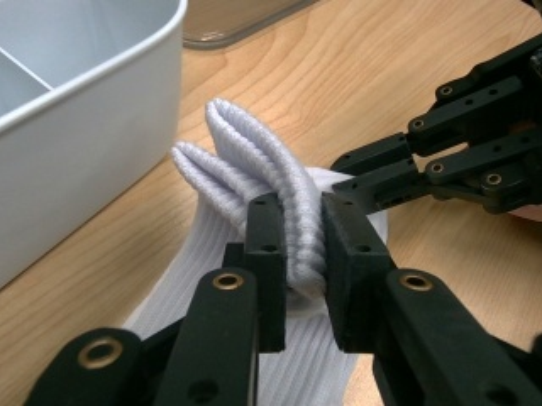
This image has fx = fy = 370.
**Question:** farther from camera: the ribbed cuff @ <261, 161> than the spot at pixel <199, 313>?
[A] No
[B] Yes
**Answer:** [B] Yes

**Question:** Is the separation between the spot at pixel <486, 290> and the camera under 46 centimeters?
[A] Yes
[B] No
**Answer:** [A] Yes

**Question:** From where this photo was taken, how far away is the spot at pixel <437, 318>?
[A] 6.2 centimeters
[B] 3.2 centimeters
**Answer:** [A] 6.2 centimeters

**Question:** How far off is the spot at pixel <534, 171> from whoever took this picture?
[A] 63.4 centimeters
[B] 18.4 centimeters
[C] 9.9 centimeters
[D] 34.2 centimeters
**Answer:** [B] 18.4 centimeters

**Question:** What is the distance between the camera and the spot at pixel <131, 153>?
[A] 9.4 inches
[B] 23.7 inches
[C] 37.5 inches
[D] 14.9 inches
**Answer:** [A] 9.4 inches

